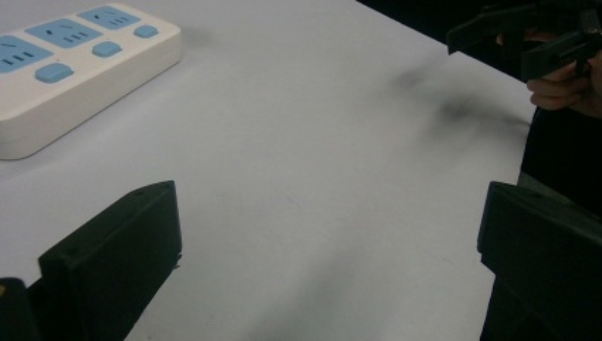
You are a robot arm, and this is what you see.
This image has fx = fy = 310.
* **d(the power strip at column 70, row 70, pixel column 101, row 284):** 0.187 metres
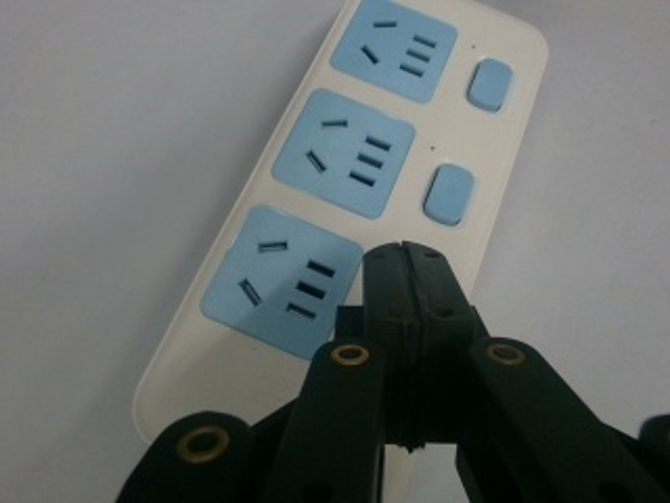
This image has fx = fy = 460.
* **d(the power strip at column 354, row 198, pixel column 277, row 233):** 0.024 metres
